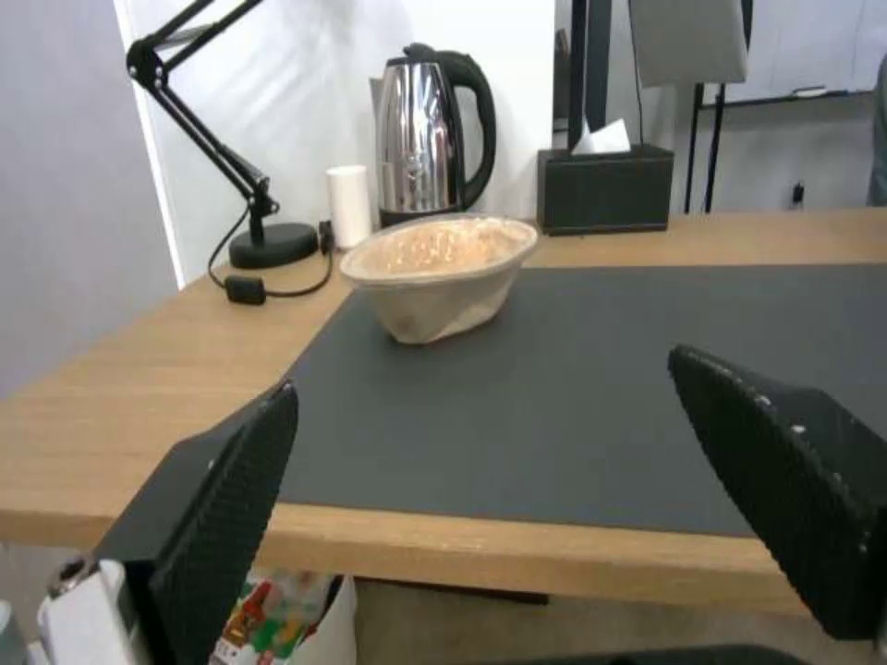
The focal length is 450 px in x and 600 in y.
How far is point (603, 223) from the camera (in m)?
0.72
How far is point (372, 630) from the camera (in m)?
1.12
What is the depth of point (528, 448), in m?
0.29
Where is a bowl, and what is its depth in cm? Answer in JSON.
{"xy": [439, 275], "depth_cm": 37.0}
